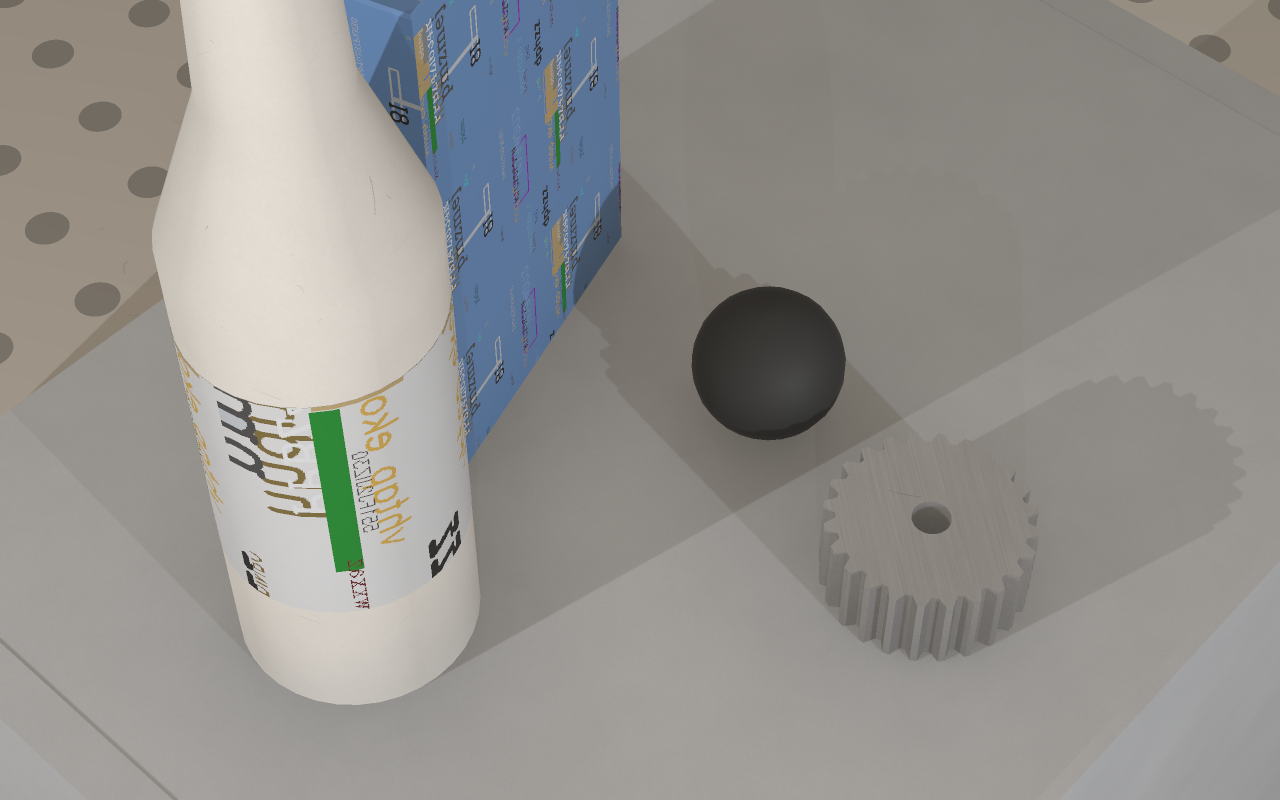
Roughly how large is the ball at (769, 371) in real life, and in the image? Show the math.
Actual size ≈ 3.9 cm
Edges: (769, 286), (769, 439)
Size in the image = 439 - 286 = 153 px
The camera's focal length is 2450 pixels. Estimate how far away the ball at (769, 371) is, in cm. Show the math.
Distance = focal length * actual size / size in the image = 2450 * 3.9 / 153 = 62.5 cm
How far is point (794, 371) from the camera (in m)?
0.616
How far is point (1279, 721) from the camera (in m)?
0.747
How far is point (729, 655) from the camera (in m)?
0.602
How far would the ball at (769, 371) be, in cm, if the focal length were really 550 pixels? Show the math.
Distance = focal length * actual size / size in the image = 550 * 3.9 / 153 = 14.0 cm
